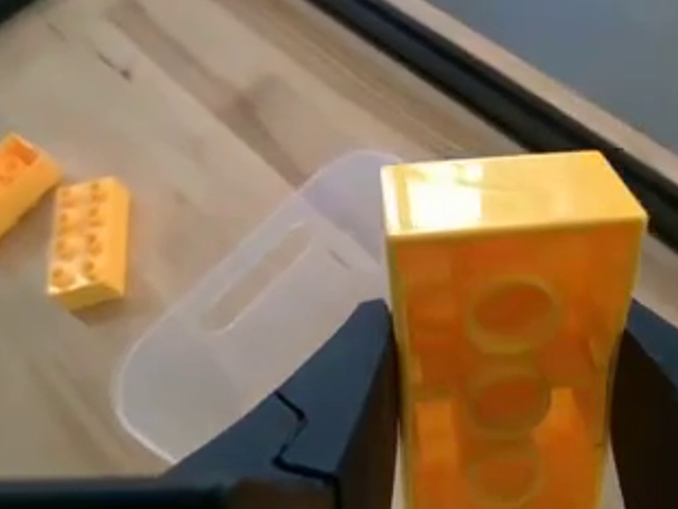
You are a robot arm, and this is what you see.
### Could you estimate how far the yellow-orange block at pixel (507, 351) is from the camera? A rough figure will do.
~9 centimetres

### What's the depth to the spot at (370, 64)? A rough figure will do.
~41 centimetres

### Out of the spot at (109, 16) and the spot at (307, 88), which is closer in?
the spot at (307, 88)

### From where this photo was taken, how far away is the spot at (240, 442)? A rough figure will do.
~7 centimetres

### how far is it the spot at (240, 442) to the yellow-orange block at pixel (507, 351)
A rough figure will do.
~4 centimetres

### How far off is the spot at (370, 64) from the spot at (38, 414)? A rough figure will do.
~25 centimetres

